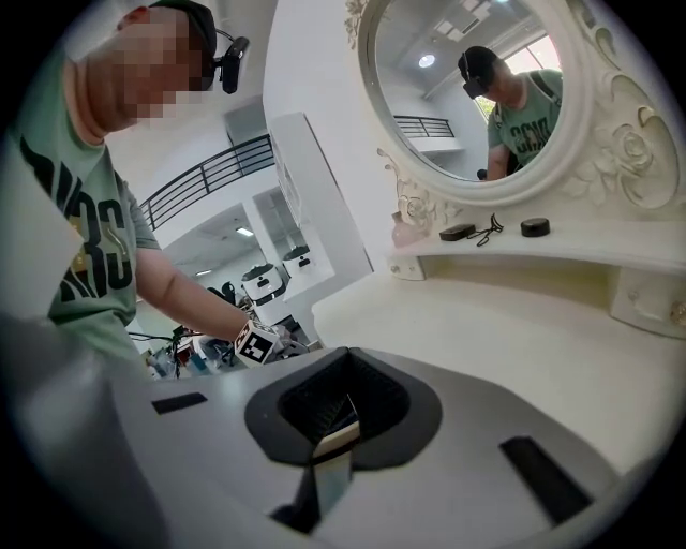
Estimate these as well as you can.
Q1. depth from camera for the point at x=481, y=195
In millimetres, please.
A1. 248 mm

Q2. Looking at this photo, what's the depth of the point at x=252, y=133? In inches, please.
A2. 125.2 in

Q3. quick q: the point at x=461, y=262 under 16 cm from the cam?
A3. no

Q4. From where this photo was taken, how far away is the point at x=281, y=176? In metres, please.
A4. 1.449 m

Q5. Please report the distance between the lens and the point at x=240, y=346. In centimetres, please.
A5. 27.1 cm

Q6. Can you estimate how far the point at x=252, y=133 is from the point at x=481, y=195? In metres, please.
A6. 5.317 m

